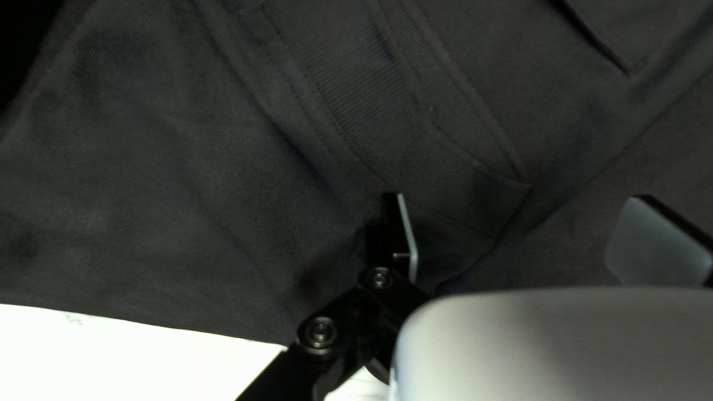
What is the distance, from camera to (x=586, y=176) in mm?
163

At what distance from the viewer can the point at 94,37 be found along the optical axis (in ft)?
0.373

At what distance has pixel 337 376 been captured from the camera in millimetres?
98

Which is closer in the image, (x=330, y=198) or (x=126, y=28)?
(x=126, y=28)

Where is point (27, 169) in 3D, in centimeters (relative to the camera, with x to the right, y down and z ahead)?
(-10.4, -1.1, 12.8)

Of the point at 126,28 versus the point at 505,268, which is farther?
the point at 505,268

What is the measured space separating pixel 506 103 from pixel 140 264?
159mm

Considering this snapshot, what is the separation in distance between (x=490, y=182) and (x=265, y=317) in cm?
11.9

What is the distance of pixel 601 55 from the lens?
0.469 ft

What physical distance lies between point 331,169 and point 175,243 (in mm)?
70

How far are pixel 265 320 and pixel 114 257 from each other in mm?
71

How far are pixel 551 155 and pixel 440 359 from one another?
4.94 inches

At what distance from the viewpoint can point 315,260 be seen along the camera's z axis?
17.5 cm

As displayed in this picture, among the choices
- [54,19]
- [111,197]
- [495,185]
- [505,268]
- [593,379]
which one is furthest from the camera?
[505,268]

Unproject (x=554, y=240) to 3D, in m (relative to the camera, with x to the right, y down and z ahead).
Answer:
(0.109, 0.020, 0.205)

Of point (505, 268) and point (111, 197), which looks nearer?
point (111, 197)

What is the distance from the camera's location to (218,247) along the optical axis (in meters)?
0.163

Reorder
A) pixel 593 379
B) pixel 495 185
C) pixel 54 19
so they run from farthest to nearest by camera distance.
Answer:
pixel 495 185, pixel 54 19, pixel 593 379

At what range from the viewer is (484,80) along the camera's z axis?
14.4 cm

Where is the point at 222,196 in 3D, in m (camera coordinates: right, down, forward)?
(-0.047, -0.002, 0.149)

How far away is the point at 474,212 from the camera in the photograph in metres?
0.168

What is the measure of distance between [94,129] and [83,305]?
0.082m

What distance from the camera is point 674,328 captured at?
71 mm
